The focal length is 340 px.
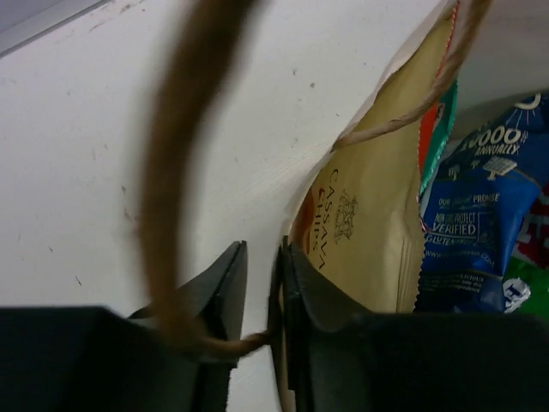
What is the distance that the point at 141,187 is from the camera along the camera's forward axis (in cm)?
38.8

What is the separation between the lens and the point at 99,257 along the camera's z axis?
0.38m

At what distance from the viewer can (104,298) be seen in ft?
1.26

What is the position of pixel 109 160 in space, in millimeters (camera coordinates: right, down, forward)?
(-199, -56, 387)

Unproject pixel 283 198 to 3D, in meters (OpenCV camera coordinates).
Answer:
(0.004, -0.012, 0.399)

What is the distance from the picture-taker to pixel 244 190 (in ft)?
1.30

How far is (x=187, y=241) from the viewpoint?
391 mm

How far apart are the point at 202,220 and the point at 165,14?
0.25 m

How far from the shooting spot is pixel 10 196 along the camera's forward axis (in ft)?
1.25

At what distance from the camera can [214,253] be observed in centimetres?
39.2

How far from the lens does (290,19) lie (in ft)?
1.32

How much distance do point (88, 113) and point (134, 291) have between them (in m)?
0.21

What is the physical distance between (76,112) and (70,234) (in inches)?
5.63

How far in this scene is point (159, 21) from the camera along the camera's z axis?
394mm

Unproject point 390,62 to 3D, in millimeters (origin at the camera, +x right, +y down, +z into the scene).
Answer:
(137, -181, 410)

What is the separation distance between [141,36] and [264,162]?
0.687 ft

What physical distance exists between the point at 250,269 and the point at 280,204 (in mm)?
84

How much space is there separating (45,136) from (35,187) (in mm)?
61
